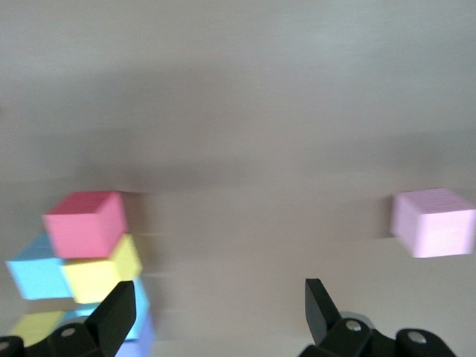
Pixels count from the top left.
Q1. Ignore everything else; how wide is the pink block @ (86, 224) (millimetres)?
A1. 94 mm.

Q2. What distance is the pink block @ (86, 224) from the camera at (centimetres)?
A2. 31.5 cm.

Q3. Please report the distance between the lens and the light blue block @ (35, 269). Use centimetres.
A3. 34.2 cm.

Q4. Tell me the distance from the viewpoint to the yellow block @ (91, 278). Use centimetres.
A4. 34.3 cm.

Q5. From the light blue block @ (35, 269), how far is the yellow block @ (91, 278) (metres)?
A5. 0.069 m.

